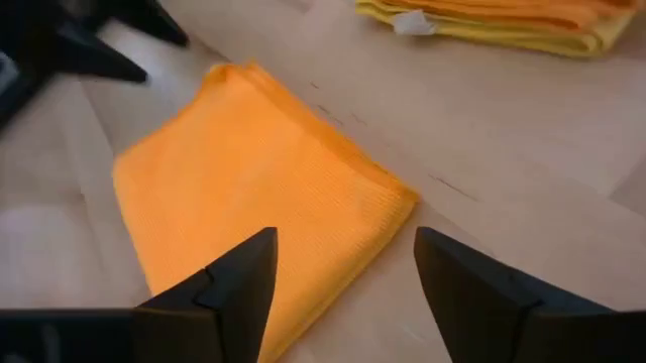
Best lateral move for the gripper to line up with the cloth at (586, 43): right.
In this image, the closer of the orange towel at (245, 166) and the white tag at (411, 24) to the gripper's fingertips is the orange towel.
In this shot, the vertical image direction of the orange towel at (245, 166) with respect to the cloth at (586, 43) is down.
